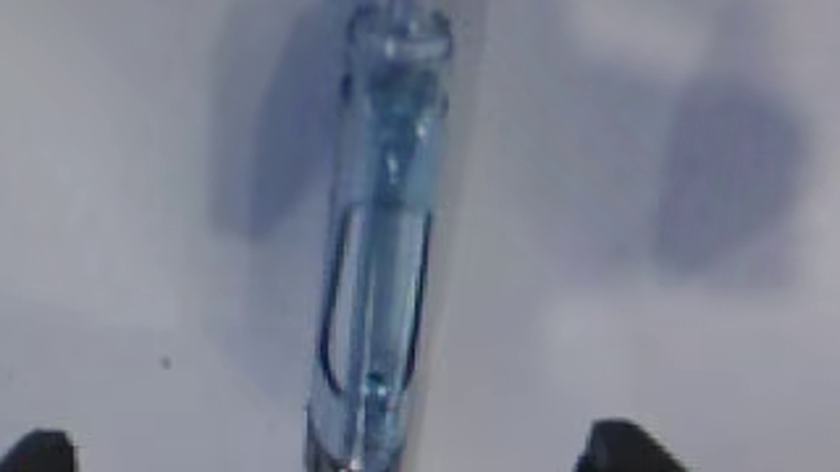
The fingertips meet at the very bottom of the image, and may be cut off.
distance camera the pen at (395, 87)
Options: 0.13 m | 0.08 m | 0.05 m
Answer:
0.13 m
up or down in the cam view to aim at the pen at (395, 87)
Options: up | down
Answer:
up
